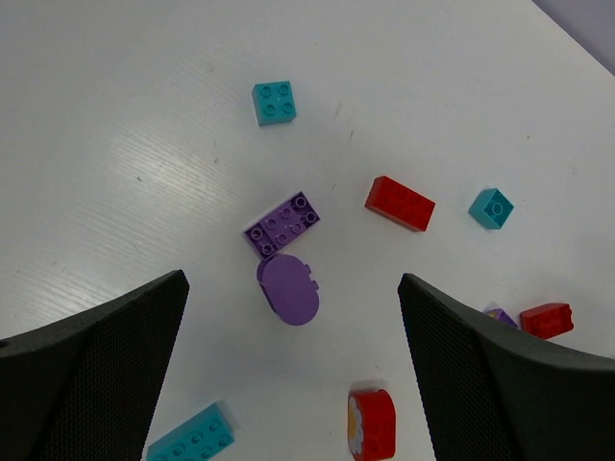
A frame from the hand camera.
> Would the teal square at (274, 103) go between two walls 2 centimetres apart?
no
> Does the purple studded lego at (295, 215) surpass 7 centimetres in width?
no
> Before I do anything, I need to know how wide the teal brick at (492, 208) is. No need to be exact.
about 4 centimetres
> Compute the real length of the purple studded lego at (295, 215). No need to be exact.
about 6 centimetres
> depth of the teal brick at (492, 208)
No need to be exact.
about 39 centimetres
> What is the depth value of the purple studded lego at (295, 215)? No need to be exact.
about 33 centimetres
